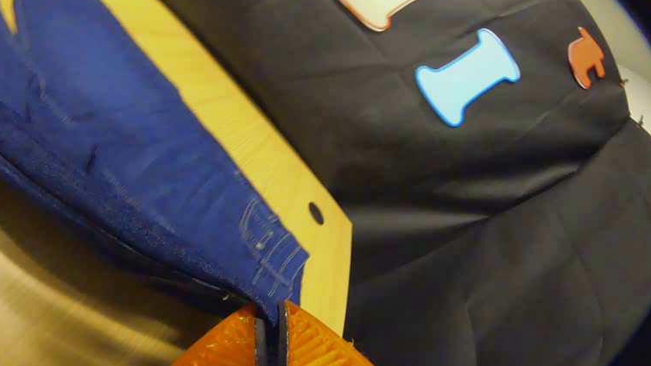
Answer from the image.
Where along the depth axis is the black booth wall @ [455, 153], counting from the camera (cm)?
About 66.7cm

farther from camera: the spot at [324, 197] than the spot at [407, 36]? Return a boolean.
True

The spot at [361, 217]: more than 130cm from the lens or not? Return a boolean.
False

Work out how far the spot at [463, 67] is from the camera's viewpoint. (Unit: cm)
About 55.8cm

